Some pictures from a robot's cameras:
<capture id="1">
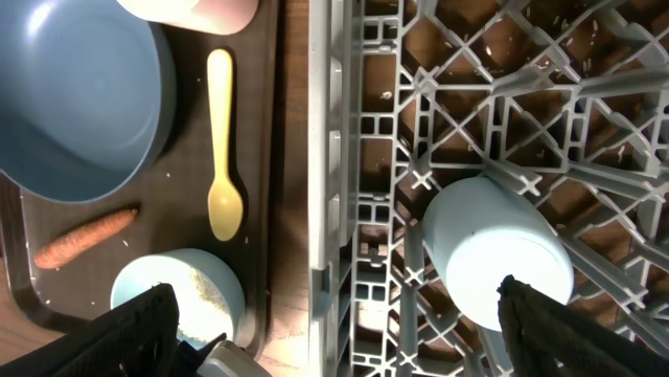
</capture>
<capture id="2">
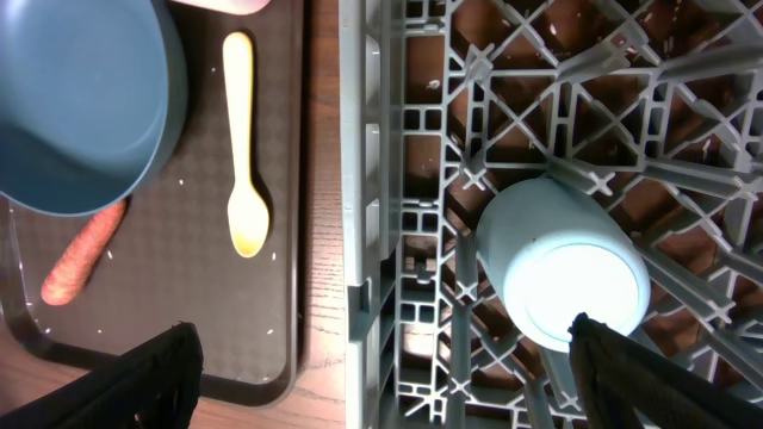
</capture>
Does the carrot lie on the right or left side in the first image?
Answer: left
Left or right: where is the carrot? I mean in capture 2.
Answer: left
